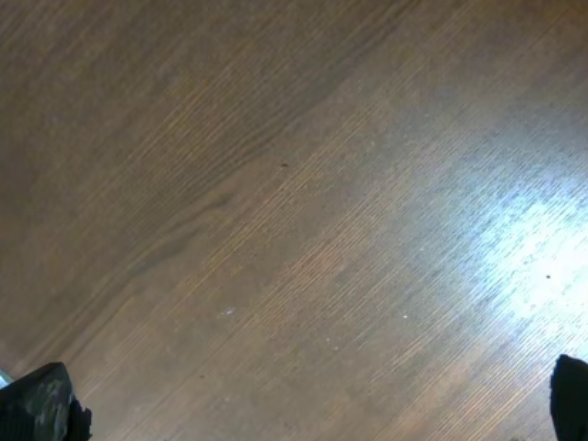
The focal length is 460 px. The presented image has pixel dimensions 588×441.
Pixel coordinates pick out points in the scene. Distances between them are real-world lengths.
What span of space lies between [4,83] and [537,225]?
40.2cm

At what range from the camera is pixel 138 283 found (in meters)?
0.344

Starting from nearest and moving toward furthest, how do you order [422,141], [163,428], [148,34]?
[148,34] → [422,141] → [163,428]

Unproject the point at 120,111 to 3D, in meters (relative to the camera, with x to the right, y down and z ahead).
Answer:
(-0.122, -0.076, 0.324)

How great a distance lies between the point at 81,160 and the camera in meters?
0.327

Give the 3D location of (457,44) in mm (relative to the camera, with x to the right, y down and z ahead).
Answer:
(118, -126, 331)

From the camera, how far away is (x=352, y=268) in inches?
13.86

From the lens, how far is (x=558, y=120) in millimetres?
343

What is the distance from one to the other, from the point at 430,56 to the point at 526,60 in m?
0.071

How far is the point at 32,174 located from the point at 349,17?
0.250 metres

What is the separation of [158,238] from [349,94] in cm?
17.3

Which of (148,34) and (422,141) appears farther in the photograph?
(422,141)

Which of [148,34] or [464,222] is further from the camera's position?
[464,222]

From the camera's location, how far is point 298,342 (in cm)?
35.9

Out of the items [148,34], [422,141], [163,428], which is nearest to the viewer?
[148,34]

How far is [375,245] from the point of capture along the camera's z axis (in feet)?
1.150

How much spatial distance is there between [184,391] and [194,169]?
0.173 meters

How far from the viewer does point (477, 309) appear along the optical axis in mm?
364

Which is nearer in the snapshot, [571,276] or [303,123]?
[303,123]

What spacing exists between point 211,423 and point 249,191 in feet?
0.615

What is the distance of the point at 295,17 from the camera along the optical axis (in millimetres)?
321

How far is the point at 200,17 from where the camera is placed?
0.317m

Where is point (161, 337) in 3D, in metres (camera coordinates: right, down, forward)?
(-0.101, 0.089, 0.352)
